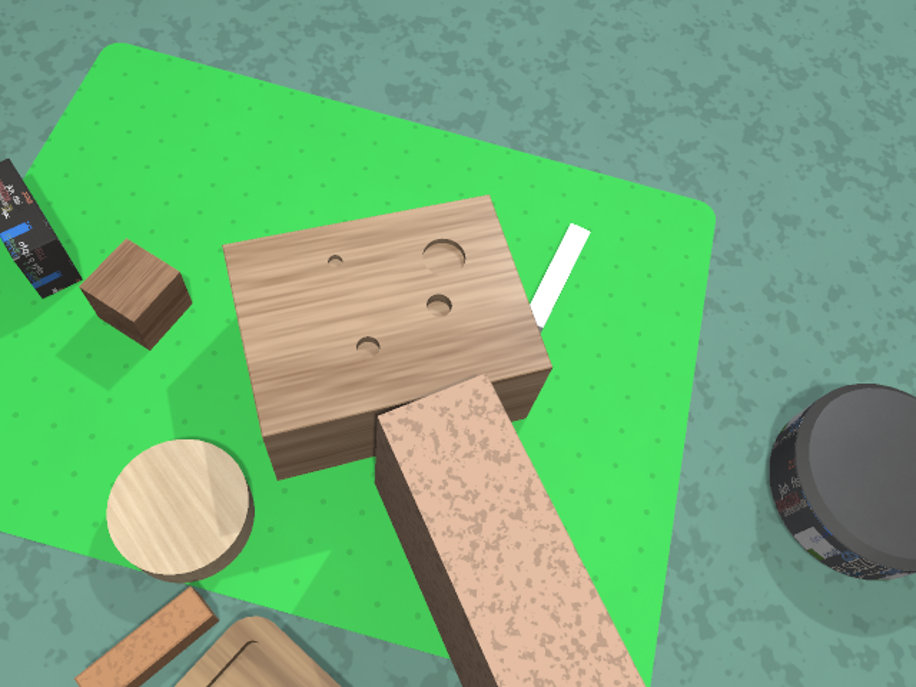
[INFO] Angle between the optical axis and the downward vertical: 26 deg
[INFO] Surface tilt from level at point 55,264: 90 deg
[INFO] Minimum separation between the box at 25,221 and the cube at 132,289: 0.019 meters
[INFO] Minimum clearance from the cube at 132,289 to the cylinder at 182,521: 0.054 meters
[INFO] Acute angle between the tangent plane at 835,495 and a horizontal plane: 0 deg
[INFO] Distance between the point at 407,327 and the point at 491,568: 0.108 meters
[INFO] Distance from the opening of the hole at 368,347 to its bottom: 0.005 meters
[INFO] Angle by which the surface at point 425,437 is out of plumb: 90 deg
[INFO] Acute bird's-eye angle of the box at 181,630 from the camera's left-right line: 42 deg
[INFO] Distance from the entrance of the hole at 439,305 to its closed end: 0.006 meters
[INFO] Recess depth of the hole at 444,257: 0.004 meters
